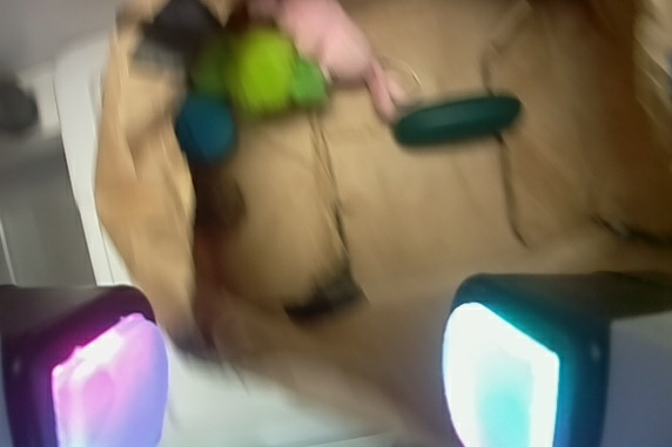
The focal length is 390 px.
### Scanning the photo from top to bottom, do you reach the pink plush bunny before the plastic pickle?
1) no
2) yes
2

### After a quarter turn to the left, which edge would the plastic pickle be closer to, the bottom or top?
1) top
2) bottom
1

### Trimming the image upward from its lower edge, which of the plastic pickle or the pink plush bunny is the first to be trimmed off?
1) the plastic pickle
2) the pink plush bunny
1

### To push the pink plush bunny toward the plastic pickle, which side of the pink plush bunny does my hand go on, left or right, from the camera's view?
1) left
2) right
1

